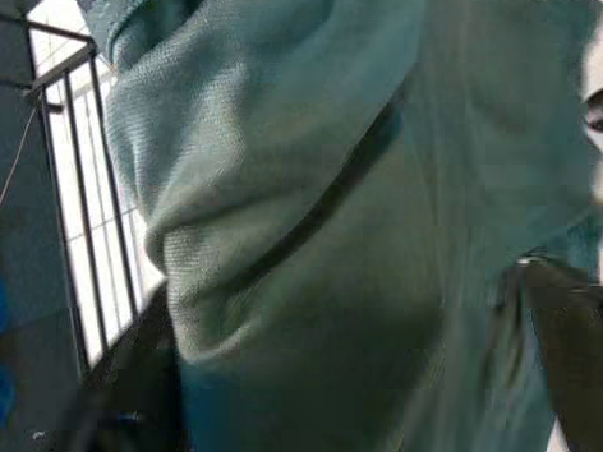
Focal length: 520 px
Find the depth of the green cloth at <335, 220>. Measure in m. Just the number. 0.082
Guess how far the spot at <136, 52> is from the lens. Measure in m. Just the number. 0.078
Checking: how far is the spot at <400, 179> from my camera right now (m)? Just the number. 0.091
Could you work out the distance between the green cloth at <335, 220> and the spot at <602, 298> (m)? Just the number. 0.046
